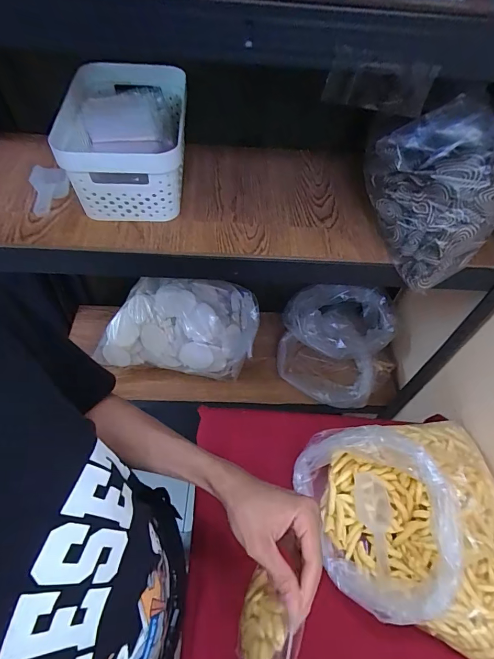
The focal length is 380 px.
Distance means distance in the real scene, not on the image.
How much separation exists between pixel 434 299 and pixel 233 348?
0.519 metres

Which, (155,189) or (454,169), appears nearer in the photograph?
(454,169)

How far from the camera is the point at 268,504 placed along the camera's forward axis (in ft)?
1.248

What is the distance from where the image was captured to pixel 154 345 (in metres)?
0.892

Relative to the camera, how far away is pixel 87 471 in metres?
0.277

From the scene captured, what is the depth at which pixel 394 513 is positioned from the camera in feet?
2.013

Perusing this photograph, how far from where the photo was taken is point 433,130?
0.484 meters

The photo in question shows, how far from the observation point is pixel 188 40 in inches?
14.21

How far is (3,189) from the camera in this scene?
633 mm

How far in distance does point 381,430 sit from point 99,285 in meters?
0.808

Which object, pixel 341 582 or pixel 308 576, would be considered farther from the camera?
pixel 341 582

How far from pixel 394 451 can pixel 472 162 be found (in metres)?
0.407

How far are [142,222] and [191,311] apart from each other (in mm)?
293

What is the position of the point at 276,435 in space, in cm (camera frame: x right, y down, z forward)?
(5.7, 20.7, 73.8)

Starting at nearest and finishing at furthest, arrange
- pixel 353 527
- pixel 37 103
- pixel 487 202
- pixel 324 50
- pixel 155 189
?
1. pixel 324 50
2. pixel 487 202
3. pixel 155 189
4. pixel 353 527
5. pixel 37 103

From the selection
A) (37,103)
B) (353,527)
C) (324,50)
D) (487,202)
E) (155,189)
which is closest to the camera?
(324,50)

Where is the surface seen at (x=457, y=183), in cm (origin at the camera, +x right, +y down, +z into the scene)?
(26.7, -18.6, 48.0)

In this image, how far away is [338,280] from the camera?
61.3 centimetres

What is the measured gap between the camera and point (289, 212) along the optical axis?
626 millimetres

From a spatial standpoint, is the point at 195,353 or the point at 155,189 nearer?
the point at 155,189

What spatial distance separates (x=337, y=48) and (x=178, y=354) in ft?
2.163

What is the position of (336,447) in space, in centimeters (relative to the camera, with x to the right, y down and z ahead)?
(14.5, 19.0, 61.1)

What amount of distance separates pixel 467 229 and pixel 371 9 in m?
0.296
